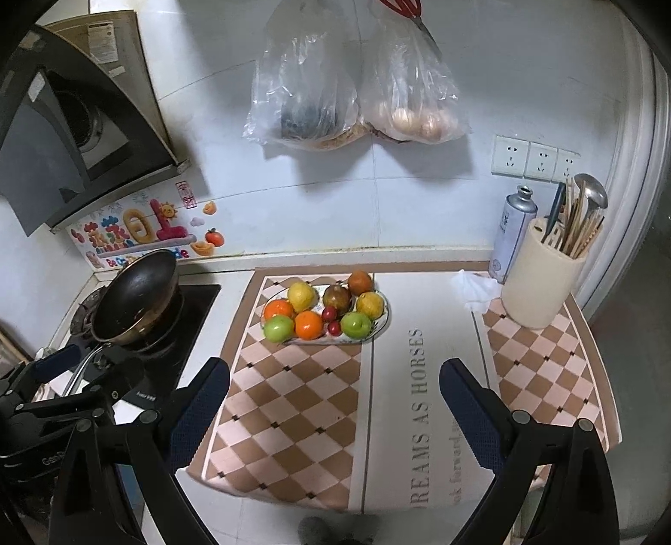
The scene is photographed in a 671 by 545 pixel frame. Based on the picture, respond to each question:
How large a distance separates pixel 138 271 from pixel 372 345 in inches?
26.42

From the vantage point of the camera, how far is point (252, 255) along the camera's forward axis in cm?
70.6

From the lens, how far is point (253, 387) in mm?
464

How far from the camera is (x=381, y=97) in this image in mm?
359

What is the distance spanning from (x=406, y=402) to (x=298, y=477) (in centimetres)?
22.4

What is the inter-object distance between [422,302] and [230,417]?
0.466 metres

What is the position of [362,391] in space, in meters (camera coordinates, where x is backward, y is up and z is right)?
(-0.437, -0.210, 0.049)

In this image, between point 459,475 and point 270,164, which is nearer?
point 459,475

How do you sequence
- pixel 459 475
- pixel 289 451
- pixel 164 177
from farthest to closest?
pixel 164 177
pixel 289 451
pixel 459 475

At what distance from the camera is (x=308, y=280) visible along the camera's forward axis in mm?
665

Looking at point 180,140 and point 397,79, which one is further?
point 180,140

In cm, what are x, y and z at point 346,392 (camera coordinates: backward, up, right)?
(-43.9, -21.3, 2.0)

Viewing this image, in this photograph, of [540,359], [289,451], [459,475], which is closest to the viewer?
[459,475]

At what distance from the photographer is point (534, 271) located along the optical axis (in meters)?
0.403

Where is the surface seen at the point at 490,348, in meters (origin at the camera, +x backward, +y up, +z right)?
(-0.450, -0.149, 0.312)

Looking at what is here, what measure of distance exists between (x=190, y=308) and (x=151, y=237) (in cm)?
28.5

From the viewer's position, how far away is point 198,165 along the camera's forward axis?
525 millimetres

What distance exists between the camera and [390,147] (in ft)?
1.574

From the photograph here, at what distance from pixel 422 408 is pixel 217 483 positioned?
1.279 feet

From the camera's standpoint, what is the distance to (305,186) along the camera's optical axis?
0.559 meters

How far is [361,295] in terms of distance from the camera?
1.717 ft

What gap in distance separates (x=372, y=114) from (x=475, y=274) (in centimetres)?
45.0

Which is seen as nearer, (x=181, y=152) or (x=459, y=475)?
(x=459, y=475)
